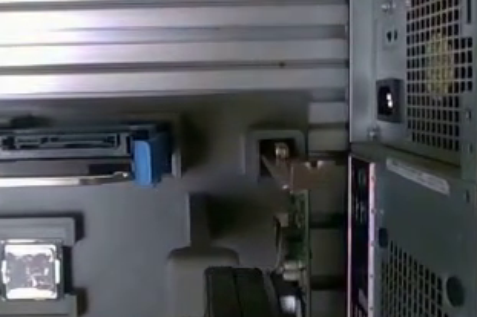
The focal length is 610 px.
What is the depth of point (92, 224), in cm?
37.0
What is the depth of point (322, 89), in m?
0.377
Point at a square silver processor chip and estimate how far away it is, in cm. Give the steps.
Position in the image: (31, 262)
Endpoints: (2, 270), (62, 270)
Span in the image = 62 - 2 = 60 px
Actual span ≈ 3.6 cm
Distance = focal length · actual span / span in the image = 610 · 3.6 / 60 = 36.6 cm
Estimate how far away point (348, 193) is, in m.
0.374
